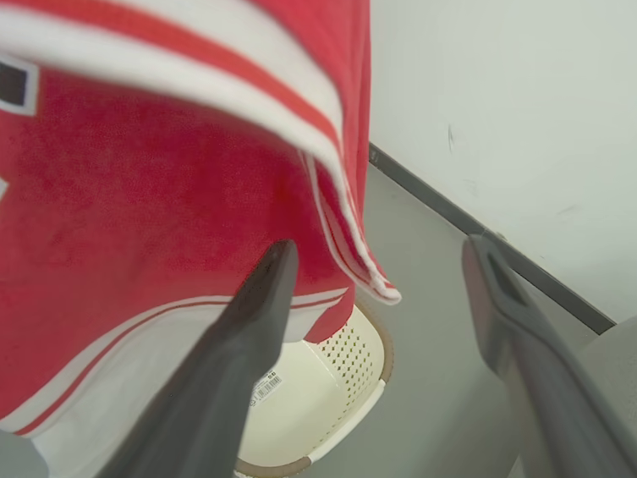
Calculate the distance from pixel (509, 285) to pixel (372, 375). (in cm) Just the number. 45.1
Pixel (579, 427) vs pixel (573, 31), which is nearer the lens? pixel (579, 427)
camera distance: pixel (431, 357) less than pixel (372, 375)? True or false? false
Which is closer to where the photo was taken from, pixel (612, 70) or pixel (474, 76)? pixel (612, 70)
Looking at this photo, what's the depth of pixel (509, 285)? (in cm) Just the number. 8.6
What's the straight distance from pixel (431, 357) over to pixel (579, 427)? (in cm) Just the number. 68.2
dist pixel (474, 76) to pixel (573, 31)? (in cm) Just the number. 17.8
